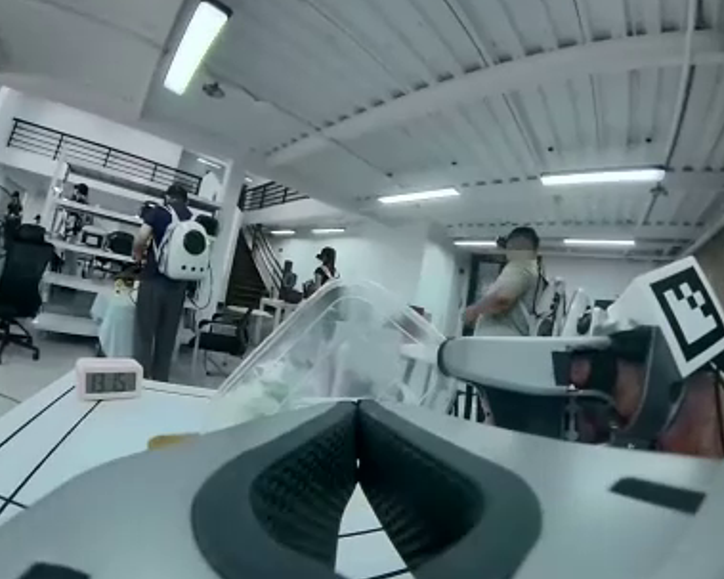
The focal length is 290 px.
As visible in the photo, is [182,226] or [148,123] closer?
[182,226]

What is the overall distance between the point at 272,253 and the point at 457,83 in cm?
439.4

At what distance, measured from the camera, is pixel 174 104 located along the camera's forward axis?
100.71 inches

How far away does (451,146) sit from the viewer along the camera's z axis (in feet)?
9.59

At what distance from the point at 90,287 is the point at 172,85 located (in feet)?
6.88

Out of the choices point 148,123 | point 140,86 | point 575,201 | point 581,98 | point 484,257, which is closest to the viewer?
point 581,98

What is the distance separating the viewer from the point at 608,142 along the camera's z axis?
2133mm

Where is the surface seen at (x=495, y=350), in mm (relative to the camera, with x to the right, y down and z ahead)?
(83, 39, 169)

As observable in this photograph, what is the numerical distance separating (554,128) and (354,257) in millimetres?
3404

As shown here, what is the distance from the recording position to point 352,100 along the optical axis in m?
2.42

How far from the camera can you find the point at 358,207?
4517 mm

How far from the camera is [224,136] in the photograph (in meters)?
3.34

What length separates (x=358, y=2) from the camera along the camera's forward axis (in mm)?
1345

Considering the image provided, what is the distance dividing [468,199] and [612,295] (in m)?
2.94

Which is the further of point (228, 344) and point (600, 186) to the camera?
point (600, 186)

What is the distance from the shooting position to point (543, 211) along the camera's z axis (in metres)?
3.97

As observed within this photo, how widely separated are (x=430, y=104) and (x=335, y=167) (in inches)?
76.10

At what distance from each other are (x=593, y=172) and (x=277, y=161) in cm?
373.4

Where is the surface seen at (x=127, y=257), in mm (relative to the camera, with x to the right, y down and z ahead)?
(-2424, -305, 2469)

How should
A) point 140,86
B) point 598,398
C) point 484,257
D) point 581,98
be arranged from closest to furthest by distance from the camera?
point 598,398, point 581,98, point 140,86, point 484,257

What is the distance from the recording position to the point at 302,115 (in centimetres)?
275.2

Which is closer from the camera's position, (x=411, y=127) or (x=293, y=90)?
(x=293, y=90)

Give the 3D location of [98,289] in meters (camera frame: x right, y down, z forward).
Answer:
(-2.485, 0.037, 2.154)
